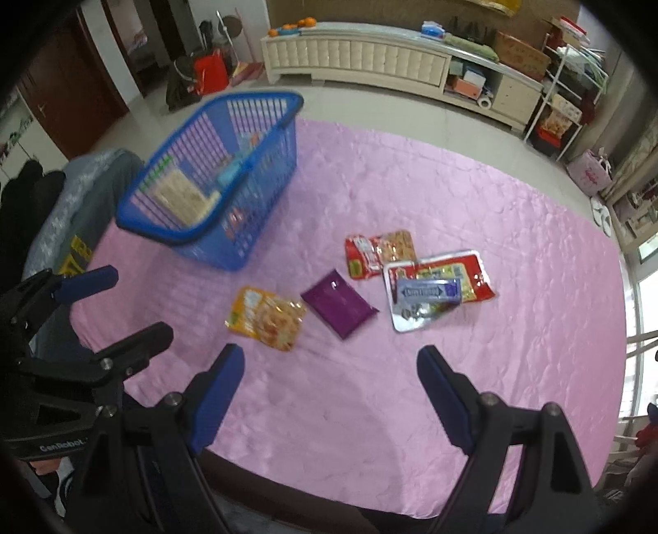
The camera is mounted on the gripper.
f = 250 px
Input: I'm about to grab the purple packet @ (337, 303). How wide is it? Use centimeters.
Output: Roughly 4.9 centimeters.
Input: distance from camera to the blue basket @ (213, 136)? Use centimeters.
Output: Roughly 33.5 centimeters.
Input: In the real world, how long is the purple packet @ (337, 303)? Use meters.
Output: Roughly 0.069 meters.
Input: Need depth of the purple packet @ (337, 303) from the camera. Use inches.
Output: Roughly 11.3 inches.
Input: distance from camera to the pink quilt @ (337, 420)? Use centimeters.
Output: Roughly 24.2 centimeters.
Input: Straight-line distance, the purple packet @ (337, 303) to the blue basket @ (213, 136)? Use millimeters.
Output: Roughly 335 millimeters.
